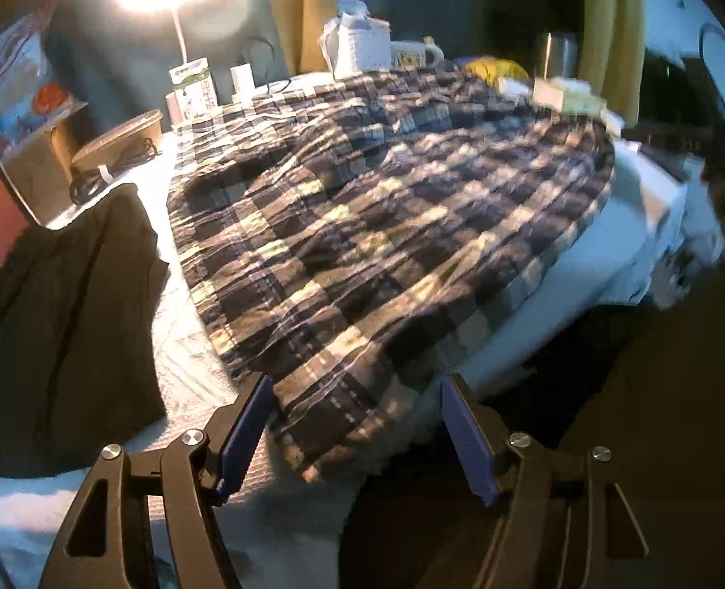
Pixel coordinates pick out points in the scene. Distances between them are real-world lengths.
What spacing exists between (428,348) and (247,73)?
1.808 ft

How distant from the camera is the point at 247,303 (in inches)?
5.69

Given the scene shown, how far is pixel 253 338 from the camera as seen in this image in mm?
132

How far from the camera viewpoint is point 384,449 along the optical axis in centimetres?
10.5

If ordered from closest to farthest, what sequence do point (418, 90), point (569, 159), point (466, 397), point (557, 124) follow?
point (466, 397) < point (569, 159) < point (557, 124) < point (418, 90)

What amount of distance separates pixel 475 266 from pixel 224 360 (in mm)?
130

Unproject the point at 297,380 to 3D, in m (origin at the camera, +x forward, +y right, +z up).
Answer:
(0.117, -0.026, -0.035)

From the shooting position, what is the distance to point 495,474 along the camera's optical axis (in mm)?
62

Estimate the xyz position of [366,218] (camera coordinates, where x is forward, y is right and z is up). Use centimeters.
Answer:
(18.0, 0.3, 4.6)

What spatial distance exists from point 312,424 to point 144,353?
0.100 m

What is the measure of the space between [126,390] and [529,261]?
0.726 feet

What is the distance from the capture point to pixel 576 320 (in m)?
0.146

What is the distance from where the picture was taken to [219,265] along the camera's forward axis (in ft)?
0.531

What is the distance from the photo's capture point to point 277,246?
0.169 m

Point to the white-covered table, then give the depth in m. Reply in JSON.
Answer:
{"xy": [187, 349], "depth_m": 0.131}

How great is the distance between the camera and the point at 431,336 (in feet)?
0.405

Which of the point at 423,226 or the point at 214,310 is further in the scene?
the point at 423,226

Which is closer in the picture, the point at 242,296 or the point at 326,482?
the point at 326,482

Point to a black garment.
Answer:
(60, 310)

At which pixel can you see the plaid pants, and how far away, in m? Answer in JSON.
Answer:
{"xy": [383, 232], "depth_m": 0.171}
